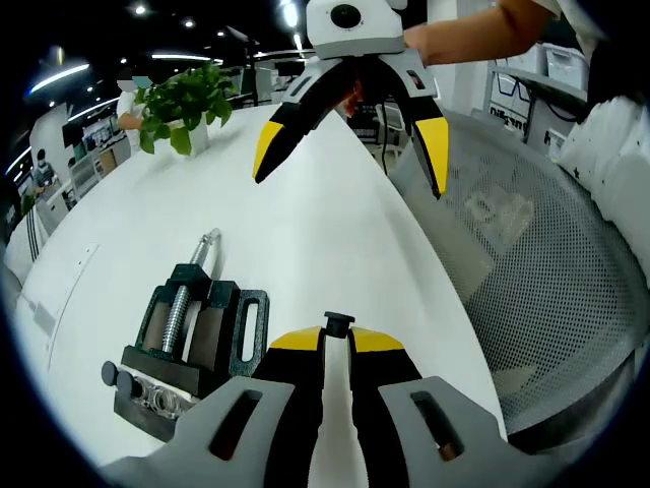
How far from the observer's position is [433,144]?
0.110m

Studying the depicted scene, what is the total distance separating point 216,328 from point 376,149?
287.0 cm

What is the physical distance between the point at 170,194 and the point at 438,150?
0.475 meters

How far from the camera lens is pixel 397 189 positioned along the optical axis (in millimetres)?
363

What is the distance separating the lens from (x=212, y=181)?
1.254 feet

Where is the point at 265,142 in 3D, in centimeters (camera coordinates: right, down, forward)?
(-5.3, -7.5, 15.3)

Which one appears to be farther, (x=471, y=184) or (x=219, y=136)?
(x=219, y=136)

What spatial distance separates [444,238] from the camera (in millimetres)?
252

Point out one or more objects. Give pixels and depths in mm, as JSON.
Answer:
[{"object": "stopper", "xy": [337, 323], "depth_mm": 125}]

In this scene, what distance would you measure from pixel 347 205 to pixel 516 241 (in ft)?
0.763

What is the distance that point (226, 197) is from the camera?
331mm

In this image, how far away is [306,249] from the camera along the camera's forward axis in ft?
0.792

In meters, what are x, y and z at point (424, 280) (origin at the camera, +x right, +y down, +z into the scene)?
(0.097, 0.045, 0.210)

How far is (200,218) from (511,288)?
0.415 metres

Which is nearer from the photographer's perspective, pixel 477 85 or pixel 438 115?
pixel 438 115

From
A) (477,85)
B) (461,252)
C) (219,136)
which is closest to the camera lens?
(461,252)

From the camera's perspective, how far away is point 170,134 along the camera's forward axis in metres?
0.430

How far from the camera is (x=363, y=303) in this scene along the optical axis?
19.0 cm
